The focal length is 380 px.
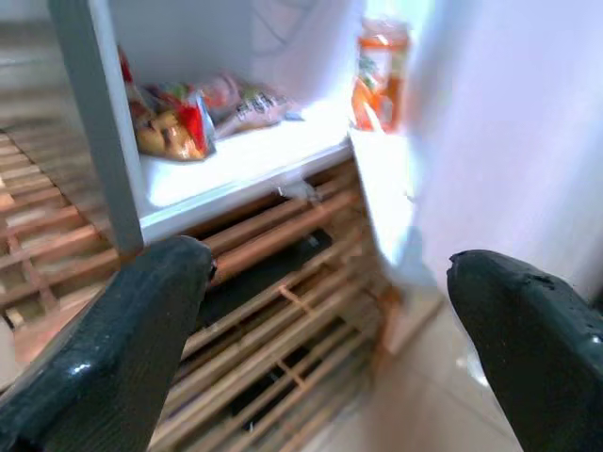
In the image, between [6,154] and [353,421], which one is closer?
[6,154]

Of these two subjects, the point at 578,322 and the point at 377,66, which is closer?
the point at 578,322

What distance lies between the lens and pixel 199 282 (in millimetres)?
94

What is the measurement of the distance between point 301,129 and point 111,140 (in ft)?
0.86

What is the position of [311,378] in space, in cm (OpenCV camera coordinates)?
(1.4, 27.3, 65.8)

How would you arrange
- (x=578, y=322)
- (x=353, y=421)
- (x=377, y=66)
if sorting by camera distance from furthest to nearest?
1. (x=353, y=421)
2. (x=377, y=66)
3. (x=578, y=322)

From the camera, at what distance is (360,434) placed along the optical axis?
81.9 cm

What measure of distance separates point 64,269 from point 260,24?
411 mm

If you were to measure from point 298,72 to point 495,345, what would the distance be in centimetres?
55.7

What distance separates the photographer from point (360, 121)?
0.43 m

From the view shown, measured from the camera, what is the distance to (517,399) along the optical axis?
0.08 m

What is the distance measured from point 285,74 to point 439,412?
0.79 meters

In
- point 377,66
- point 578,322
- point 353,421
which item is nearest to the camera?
point 578,322

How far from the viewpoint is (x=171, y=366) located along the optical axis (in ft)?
0.28

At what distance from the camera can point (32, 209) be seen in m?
0.37

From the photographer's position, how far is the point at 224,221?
401mm

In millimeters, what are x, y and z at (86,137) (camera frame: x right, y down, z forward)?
(-149, -57, 259)

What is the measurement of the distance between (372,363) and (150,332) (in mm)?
892

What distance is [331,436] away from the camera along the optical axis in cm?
81.2

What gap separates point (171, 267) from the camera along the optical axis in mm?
77

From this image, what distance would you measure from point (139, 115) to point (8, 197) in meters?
0.15

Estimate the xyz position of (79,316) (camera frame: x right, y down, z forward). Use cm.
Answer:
(-3.7, 1.6, 6.2)
